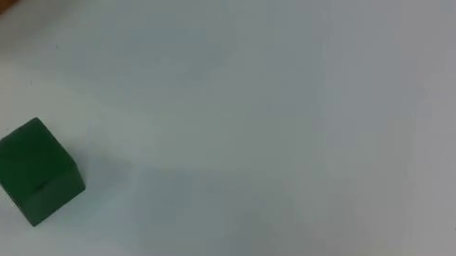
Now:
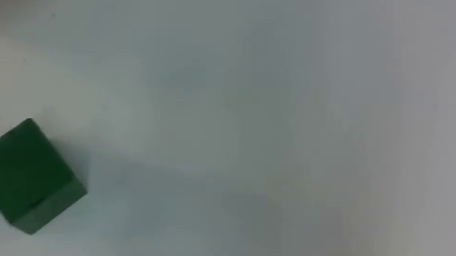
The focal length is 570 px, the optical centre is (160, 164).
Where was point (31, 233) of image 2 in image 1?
[36, 225]
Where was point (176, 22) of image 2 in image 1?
[162, 48]
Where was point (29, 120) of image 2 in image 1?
[36, 119]
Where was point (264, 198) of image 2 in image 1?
[244, 189]
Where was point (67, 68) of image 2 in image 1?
[68, 88]
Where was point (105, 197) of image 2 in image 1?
[102, 193]
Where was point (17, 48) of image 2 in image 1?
[24, 73]
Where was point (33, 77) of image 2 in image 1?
[38, 96]
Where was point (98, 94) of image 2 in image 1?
[96, 108]
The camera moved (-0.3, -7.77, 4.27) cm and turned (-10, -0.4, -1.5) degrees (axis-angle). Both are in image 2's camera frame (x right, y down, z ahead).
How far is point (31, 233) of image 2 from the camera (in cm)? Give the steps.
Same point in image 1: (36, 225)
Lens distortion: small
Without the rotation = (36, 225) rotated by (10, 0.4, 1.5) degrees = (40, 122)
Disparity in y = 122 - 233 = -111 px
Pixels from centre = 122 - 164 = -42 px
Depth = (focal length * move down - pixels from centre * move ahead) / disparity = (570 * (-7.77) - (-42) * 4.27) / (-111) = (-4428.9 - (-179.34)) / (-111) = -4249.56 / (-111) = 38.3 cm
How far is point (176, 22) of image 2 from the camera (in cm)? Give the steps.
Same point in image 1: (162, 48)
Lens distortion: small
Without the rotation = (162, 48) rotated by (10, 0.4, 1.5) degrees = (171, -60)
Disparity in y = -60 - 22 = -82 px
Pixels from centre = -60 - 164 = -224 px
Depth = (focal length * move down - pixels from centre * move ahead) / disparity = (570 * (-7.77) - (-224) * 4.27) / (-82) = (-4428.9 - (-956.48)) / (-82) = -3472.42 / (-82) = 42.3 cm
